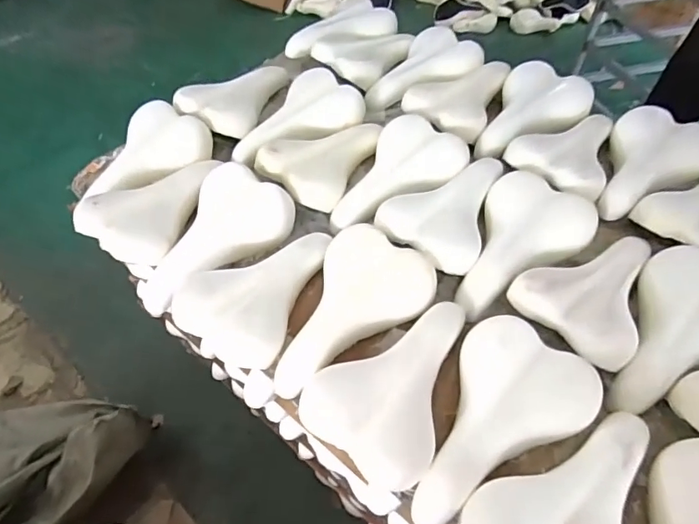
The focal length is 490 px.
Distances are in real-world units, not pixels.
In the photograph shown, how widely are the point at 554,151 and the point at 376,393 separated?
0.487 metres

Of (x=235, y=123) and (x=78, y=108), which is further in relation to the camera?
(x=78, y=108)

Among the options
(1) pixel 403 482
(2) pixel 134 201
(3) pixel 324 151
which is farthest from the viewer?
(3) pixel 324 151

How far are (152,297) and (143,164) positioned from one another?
0.821 feet

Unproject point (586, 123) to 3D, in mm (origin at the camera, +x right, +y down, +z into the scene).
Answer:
(389, -228, 838)

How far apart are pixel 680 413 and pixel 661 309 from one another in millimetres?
134

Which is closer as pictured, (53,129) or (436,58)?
(436,58)

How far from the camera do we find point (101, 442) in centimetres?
107.0

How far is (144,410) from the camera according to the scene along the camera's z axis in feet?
4.248

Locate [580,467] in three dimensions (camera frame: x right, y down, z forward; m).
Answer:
(0.235, 0.210, 0.519)

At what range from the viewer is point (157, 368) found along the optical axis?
4.285ft

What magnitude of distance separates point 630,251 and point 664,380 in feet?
0.623

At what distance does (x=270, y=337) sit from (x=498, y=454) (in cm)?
30.2

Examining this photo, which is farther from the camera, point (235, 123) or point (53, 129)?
point (53, 129)

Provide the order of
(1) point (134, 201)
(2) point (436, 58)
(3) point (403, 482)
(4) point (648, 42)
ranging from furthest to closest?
(4) point (648, 42) → (2) point (436, 58) → (1) point (134, 201) → (3) point (403, 482)

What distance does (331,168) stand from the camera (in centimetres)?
80.4

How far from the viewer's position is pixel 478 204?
745 millimetres

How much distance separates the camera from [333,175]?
2.629 ft

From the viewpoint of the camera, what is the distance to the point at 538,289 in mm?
642

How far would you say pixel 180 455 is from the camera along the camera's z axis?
1.246 metres

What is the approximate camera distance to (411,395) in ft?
1.862

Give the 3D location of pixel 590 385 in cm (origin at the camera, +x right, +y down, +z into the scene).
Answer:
(26.8, 13.8, 56.7)

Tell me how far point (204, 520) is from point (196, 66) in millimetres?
2038
